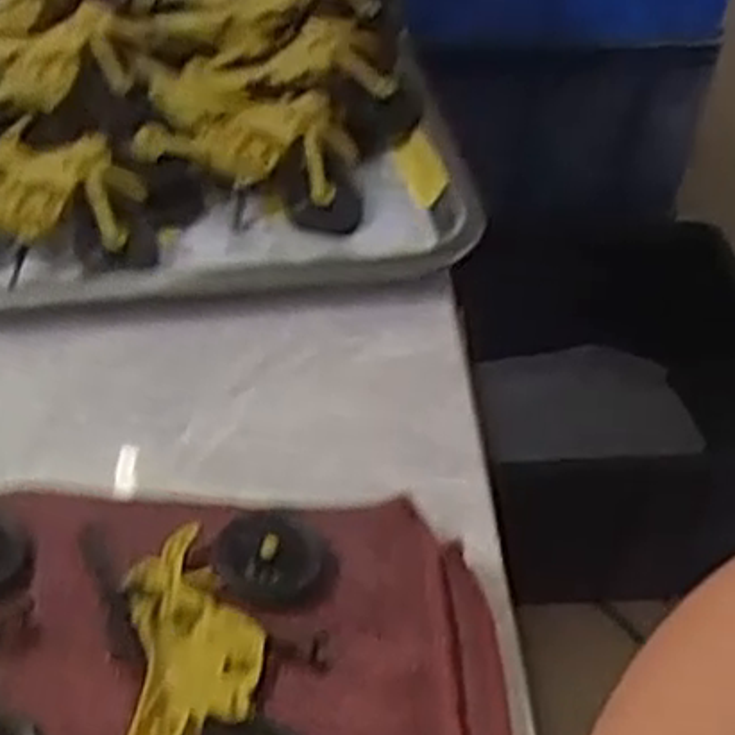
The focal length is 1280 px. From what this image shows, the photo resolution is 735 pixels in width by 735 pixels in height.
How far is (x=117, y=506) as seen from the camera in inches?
17.95

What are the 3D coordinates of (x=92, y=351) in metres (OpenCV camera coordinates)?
(-0.115, -0.007, 0.530)

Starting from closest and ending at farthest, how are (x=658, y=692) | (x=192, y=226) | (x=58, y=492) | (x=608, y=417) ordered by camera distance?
(x=658, y=692) < (x=58, y=492) < (x=192, y=226) < (x=608, y=417)

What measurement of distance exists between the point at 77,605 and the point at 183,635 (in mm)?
40

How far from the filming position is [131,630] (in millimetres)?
413

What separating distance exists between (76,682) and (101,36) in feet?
1.126

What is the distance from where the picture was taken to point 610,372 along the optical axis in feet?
5.655

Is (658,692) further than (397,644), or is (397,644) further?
(397,644)

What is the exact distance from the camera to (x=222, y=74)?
63.6cm

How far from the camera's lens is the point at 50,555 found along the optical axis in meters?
0.436

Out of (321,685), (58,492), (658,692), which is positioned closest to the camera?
(658,692)

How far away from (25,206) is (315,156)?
0.451 ft

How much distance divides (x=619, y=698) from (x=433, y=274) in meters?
0.261

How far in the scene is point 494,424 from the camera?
1.694m

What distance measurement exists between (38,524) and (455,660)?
15.4 cm

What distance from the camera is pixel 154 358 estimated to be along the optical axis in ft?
1.738

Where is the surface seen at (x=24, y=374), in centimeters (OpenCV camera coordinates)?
(-14.2, 0.3, 51.9)

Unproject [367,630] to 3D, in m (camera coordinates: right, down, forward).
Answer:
(0.000, 0.090, 0.431)

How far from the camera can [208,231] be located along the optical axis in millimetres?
604

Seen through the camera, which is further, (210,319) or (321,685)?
(210,319)

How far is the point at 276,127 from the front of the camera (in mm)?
610

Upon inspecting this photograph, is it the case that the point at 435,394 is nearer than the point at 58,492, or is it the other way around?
the point at 58,492

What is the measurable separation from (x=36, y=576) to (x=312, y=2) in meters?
0.372
